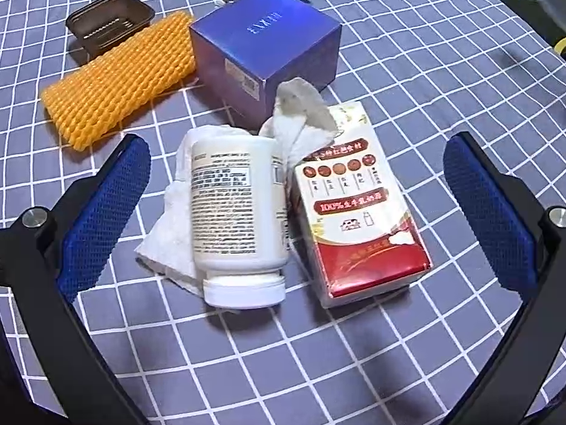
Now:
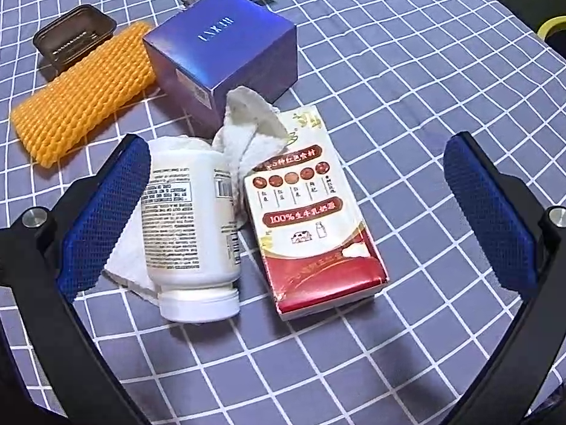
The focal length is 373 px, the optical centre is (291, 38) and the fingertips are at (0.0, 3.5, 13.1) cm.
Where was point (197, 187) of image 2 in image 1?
[256, 173]
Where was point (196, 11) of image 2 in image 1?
[243, 5]
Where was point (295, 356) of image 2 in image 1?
[333, 344]
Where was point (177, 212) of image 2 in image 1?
[236, 197]
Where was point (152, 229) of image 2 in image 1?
[206, 214]
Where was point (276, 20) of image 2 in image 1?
[323, 18]
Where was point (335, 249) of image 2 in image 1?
[382, 237]
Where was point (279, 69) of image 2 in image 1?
[322, 66]
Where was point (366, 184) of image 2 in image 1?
[402, 179]
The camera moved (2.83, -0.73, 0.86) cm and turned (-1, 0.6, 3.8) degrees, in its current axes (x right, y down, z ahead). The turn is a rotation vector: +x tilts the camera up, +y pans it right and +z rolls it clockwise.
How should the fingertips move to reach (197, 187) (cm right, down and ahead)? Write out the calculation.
Same point in image 1: (256, 173)
Lens distortion: too large to triangulate
Estimated depth ≈ 15.4 cm
Right of the camera ≈ -4.2 cm
Down from the camera ≈ 6.7 cm
Offset = (right, down, depth) - fingertips = (-4.2, 6.7, 15.4) - (0.0, 3.5, 13.1) = (-4.2, 3.2, 2.3) cm
Between the fingers? no
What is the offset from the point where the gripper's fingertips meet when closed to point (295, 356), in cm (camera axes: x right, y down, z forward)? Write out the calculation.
Same point in image 1: (333, 344)
Lens distortion: too large to triangulate
Estimated depth ≈ 13.6 cm
Right of the camera ≈ 0.2 cm
Down from the camera ≈ 16.0 cm
Offset = (right, down, depth) - fingertips = (0.2, 16.0, 13.6) - (0.0, 3.5, 13.1) = (0.2, 12.5, 0.5) cm
Between the fingers? no
